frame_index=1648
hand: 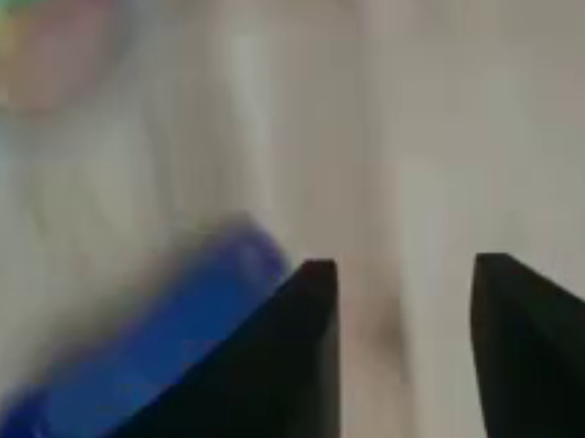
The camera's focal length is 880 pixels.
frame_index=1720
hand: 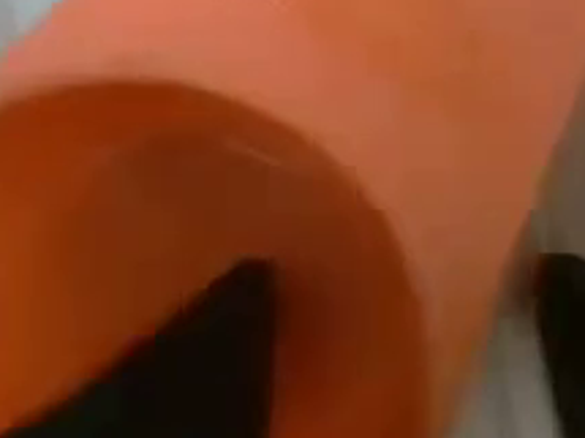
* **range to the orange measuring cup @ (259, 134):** 99 mm
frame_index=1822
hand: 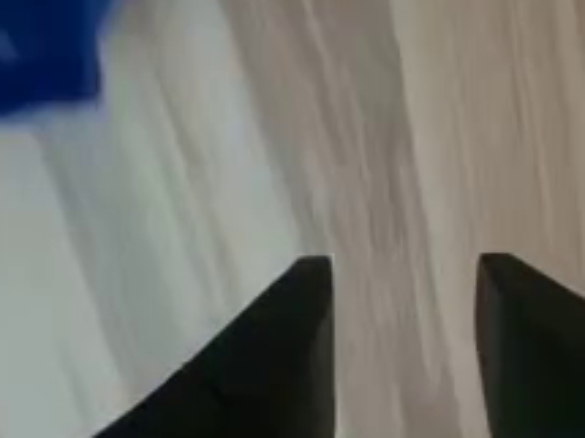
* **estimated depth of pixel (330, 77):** 199 mm
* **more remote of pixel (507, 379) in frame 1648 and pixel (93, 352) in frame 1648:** pixel (93, 352) in frame 1648
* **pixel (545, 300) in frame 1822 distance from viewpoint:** 91 mm
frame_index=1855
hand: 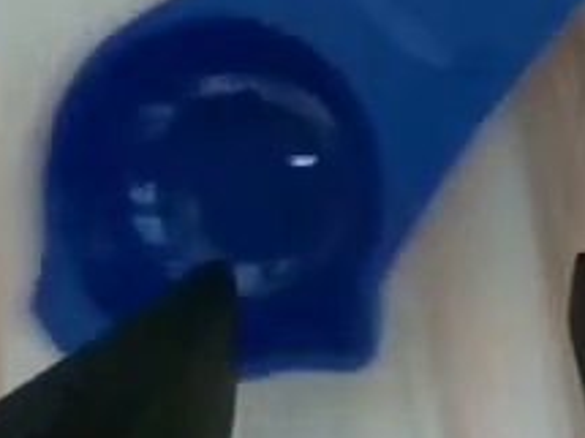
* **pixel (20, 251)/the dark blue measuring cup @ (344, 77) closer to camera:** the dark blue measuring cup @ (344, 77)
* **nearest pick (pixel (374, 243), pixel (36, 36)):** pixel (374, 243)
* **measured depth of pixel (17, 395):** 72 mm
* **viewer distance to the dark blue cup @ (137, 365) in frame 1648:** 304 mm
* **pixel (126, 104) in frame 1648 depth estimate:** 293 mm
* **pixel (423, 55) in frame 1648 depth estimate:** 275 mm
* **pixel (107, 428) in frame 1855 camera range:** 66 mm
